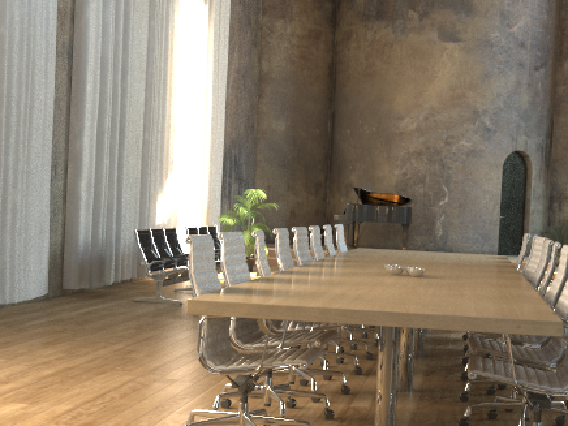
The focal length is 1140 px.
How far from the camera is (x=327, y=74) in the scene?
2619cm

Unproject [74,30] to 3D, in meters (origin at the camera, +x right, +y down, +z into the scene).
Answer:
(-2.43, -2.12, 13.54)

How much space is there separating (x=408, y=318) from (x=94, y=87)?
960 centimetres

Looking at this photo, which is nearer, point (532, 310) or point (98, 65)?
point (532, 310)

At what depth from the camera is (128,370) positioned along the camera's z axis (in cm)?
789

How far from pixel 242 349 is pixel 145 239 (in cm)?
755

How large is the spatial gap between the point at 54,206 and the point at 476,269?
5921 mm

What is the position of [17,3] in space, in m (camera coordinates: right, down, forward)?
(-2.62, -2.06, 11.49)

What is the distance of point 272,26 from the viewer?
25.1 meters

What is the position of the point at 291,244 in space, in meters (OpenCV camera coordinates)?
(0.17, 0.70, 25.51)

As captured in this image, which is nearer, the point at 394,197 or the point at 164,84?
the point at 164,84

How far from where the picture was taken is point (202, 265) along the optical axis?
5.50 metres

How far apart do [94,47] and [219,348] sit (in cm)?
884

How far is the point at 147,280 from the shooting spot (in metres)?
16.7

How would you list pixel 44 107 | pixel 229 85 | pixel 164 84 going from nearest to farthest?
pixel 44 107
pixel 164 84
pixel 229 85

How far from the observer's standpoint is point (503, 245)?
81.1ft

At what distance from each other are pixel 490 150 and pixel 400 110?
2.10 meters

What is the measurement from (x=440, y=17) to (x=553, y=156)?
4.26m

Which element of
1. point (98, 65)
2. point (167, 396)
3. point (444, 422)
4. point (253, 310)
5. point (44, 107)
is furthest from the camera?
point (98, 65)

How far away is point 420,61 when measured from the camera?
2431 cm

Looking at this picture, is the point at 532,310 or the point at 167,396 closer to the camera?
the point at 532,310

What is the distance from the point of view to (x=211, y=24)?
19.5m

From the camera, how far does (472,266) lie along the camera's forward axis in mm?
9346
